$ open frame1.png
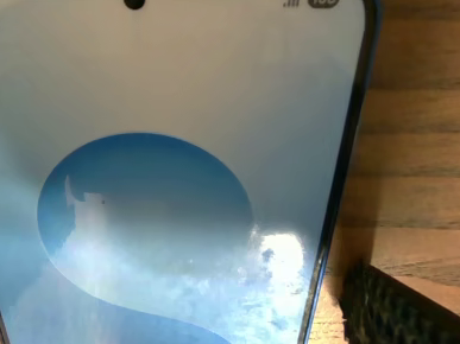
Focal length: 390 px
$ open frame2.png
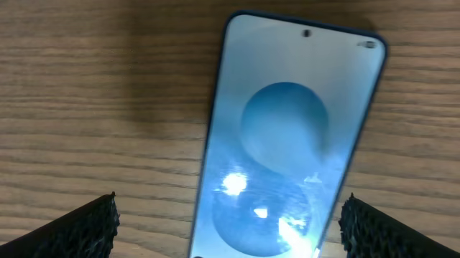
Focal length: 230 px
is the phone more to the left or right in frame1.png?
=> left
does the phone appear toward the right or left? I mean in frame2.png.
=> right
